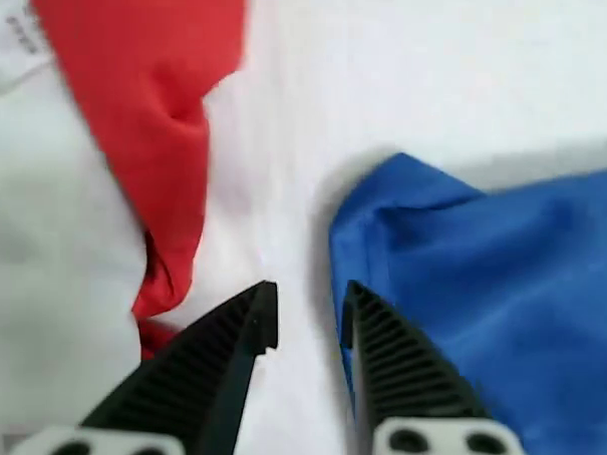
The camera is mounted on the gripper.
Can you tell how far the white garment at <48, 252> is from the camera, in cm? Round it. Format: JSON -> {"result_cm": 11}
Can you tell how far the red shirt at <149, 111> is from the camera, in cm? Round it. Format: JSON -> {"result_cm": 10}
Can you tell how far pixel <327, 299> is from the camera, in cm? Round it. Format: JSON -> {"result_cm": 17}
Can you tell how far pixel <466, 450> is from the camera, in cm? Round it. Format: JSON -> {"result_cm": 7}
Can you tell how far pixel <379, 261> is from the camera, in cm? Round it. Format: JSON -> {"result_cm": 16}
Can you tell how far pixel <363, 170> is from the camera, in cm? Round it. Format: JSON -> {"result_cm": 15}
